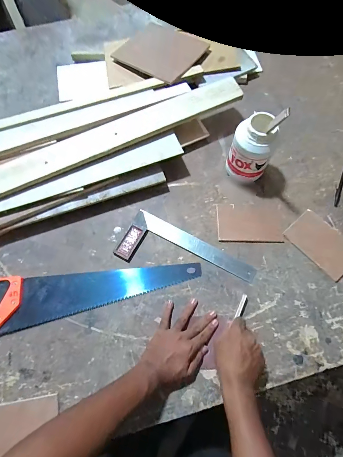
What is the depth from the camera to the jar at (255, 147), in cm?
60.3
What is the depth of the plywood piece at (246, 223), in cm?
62.4
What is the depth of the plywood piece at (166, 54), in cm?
77.2
